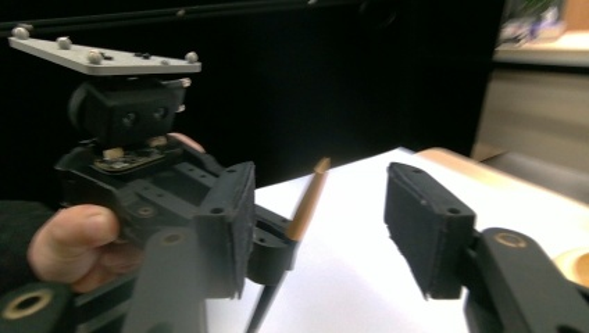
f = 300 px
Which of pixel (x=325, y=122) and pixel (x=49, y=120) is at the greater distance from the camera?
Pixel (x=325, y=122).
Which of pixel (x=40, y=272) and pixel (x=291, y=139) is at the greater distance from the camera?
Pixel (x=291, y=139).
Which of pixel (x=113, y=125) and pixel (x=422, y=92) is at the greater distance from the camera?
Pixel (x=422, y=92).
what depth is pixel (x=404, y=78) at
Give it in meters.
1.48 m.
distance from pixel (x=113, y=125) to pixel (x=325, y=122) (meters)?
1.31 m.
